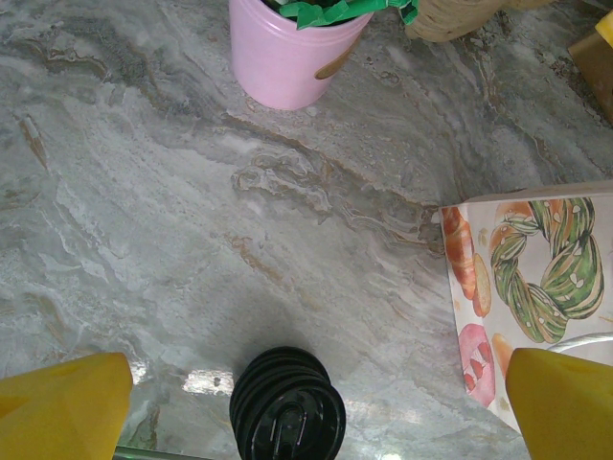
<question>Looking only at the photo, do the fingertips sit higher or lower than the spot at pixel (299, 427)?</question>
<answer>higher</answer>
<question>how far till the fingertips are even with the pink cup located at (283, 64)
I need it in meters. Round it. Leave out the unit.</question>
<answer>0.24</answer>
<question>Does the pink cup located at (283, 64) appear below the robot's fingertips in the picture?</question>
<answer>no</answer>
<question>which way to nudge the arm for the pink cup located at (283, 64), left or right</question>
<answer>left</answer>
